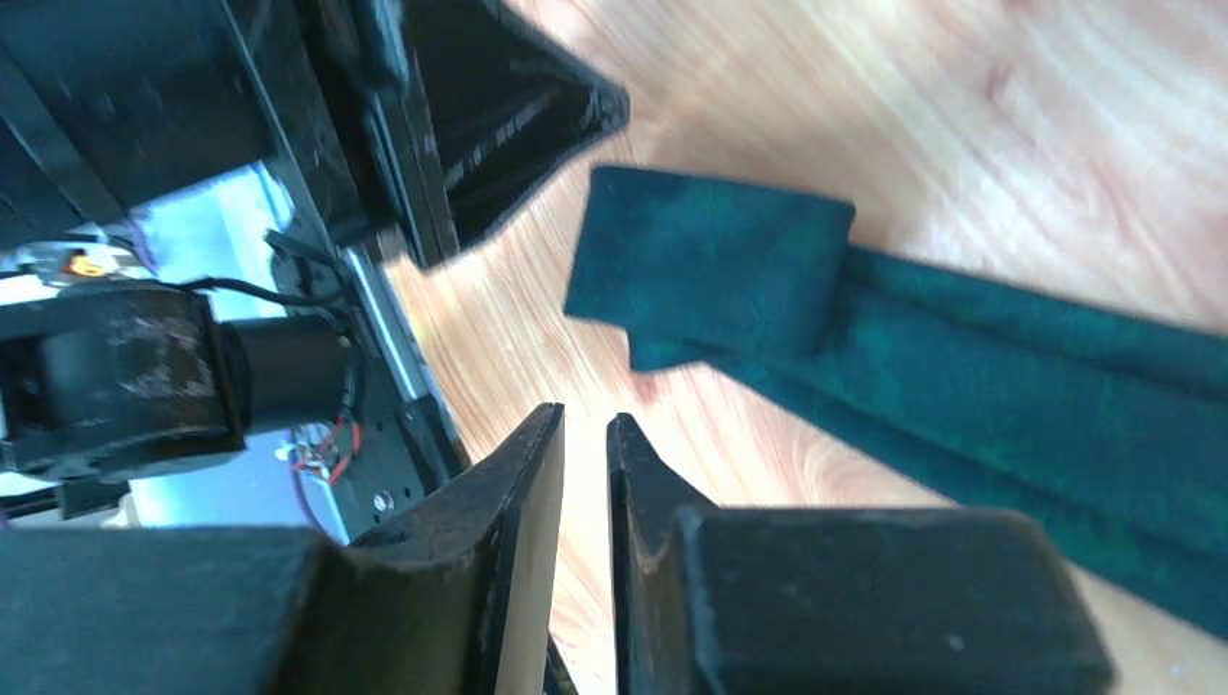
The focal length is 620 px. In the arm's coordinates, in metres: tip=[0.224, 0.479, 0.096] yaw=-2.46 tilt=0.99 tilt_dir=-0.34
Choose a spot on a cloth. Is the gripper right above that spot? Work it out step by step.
Cloth: pixel (1037, 401)
Spot straight below the gripper: (732, 382)
Gap right in the image ≈ 0.086 m
Gap up in the image ≈ 0.004 m
Image right, in the arm's axes = (cos(yaw), sin(yaw)) = (cos(-2.46), sin(-2.46)) = (-0.777, -0.630)
Image up, in the arm's axes = (-sin(yaw), cos(yaw)) = (0.630, -0.777)
Move = gap right × image right + gap up × image up = 0.086 × (-0.777, -0.630) + 0.004 × (0.630, -0.777) = (-0.064, -0.057) m
Goal = tip + move = (0.224, 0.479) + (-0.064, -0.057) = (0.160, 0.422) m
Length of the move = √((-0.064)² + (-0.057)²) = 0.086 m
Lined up (within 0.02 m)? 0.086 ≥ 0.02, so no
